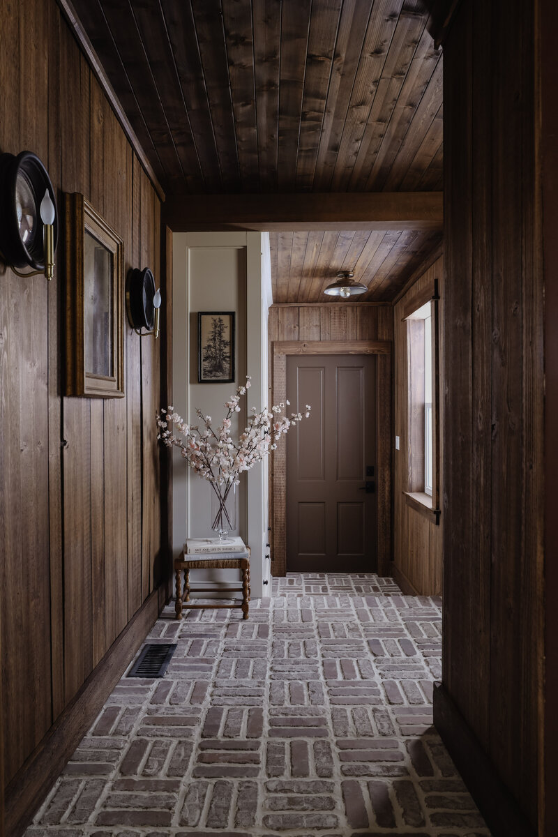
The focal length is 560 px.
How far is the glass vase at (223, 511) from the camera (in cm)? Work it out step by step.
Edge pixels: (234, 481), (221, 541)
Real span ≈ 38.9 cm
Span in pixels = √((234 − 221)² + (541 − 481)²) = 61 px
Depth = focal length × real span / span in pixels = 560 × 38.9 / 61 = 357.1 cm
